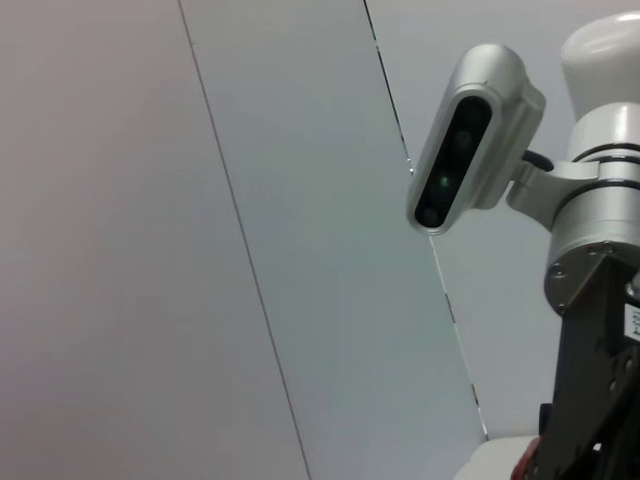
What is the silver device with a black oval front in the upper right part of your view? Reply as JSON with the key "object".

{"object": "camera"}

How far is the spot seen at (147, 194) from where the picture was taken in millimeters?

576 mm

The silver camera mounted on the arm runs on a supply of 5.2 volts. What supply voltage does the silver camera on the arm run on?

The silver camera runs on 5.2 volts.

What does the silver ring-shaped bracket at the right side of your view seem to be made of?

Metal

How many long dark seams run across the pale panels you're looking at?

Two

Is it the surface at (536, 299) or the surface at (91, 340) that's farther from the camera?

the surface at (536, 299)

